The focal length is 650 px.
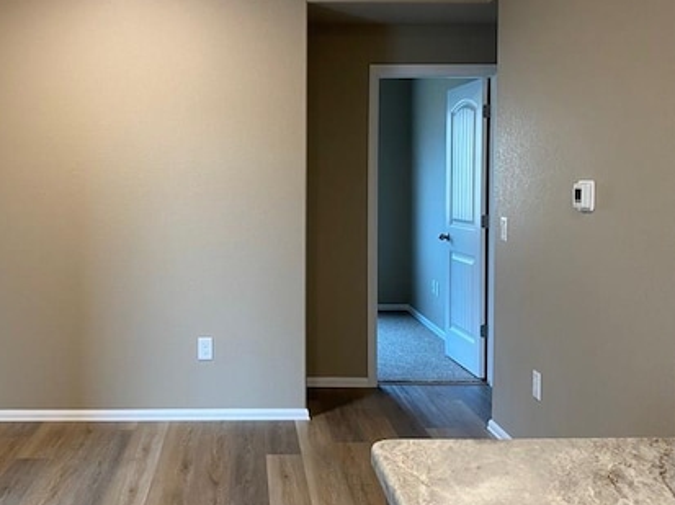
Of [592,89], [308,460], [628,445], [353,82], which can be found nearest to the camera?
[628,445]

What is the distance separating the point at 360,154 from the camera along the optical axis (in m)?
4.14

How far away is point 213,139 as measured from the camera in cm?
344

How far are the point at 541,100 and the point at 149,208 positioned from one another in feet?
6.59

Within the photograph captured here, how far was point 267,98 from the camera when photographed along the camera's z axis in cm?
346

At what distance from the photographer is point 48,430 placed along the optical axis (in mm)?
3335

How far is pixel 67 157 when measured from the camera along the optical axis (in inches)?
132

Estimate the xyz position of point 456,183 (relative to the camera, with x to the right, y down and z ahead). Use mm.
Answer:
(873, -515, 4953)

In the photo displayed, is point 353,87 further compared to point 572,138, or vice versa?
point 353,87

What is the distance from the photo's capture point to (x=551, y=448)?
3.76 ft

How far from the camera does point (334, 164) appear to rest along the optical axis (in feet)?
13.6

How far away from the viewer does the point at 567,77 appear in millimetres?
2672

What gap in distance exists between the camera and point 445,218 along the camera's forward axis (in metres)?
5.38

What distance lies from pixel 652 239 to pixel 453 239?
2962mm

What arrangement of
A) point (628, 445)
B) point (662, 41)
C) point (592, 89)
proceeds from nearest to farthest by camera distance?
point (628, 445) < point (662, 41) < point (592, 89)

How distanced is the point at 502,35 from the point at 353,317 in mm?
1897

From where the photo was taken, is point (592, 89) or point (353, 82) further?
point (353, 82)

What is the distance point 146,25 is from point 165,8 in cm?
14

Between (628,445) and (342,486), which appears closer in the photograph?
(628,445)

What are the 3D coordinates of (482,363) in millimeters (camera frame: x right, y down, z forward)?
(975, 751, 4612)

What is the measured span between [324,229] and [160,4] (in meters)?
1.67

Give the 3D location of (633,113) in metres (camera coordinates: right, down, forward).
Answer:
(0.96, -0.46, 2.24)

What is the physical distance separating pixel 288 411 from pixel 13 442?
1.43 meters
